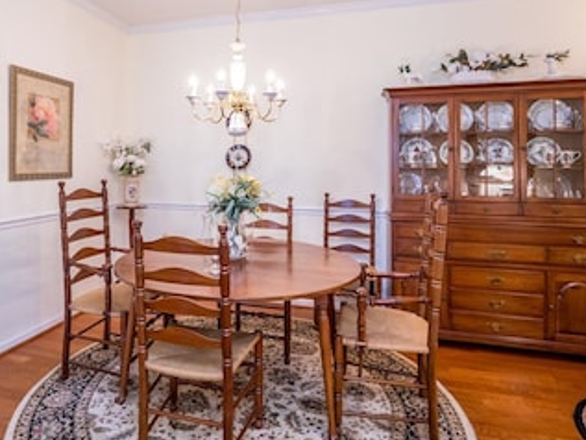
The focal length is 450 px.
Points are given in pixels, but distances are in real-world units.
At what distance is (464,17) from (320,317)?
2.94 m

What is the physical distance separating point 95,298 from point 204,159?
6.56ft

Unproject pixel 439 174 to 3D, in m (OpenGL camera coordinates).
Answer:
(1.13, 0.39, -3.78)

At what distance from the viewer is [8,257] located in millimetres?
2969

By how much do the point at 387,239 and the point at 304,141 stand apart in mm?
1128

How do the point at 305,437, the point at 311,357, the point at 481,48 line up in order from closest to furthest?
1. the point at 305,437
2. the point at 311,357
3. the point at 481,48

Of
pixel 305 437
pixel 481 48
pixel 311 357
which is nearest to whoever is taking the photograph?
pixel 305 437

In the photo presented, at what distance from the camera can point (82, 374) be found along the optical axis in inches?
110

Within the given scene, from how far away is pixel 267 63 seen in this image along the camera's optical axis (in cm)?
413

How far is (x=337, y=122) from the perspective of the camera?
13.4 feet

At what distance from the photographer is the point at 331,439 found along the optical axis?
2.32m

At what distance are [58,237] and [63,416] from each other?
1551mm

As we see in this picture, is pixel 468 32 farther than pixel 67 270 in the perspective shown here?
Yes

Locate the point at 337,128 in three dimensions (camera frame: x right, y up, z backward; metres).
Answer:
(0.37, 0.85, -4.09)

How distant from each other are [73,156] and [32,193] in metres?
0.54

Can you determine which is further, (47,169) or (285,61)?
(285,61)

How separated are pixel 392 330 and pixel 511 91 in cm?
214

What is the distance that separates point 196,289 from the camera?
2066 millimetres

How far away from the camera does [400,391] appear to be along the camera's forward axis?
2.85m

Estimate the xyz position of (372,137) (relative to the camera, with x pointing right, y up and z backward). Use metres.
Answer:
(0.67, 0.75, -4.06)

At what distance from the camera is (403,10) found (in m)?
3.88

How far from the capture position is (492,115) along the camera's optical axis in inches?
143

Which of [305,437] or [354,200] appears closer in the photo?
[305,437]
